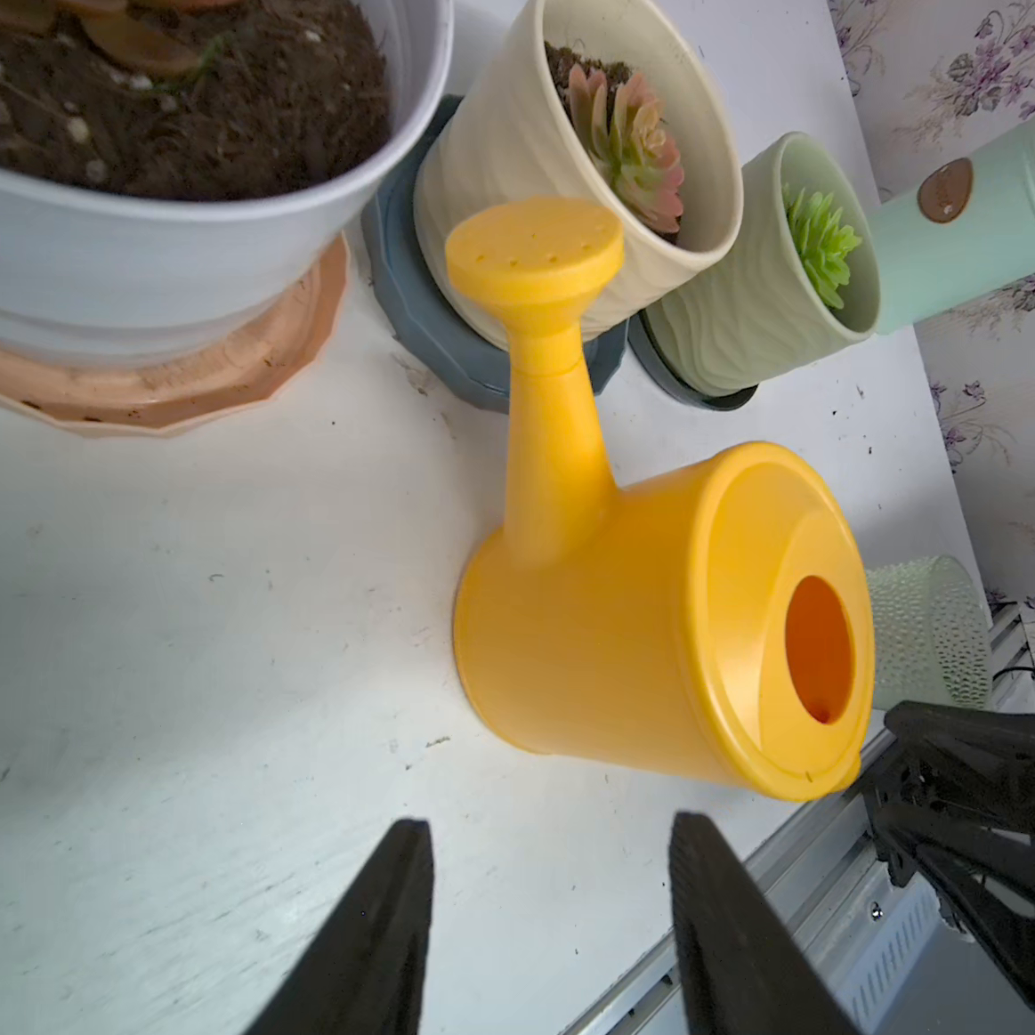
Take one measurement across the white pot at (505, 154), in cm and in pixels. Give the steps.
Real size ≈ 13.1 cm
Edge pixels: (422, 248), (706, 73)
Apparent size = √((706 - 422)² + (248 - 73)²) = 334 px
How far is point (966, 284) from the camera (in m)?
0.494
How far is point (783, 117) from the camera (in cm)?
52.5
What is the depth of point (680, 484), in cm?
16.6
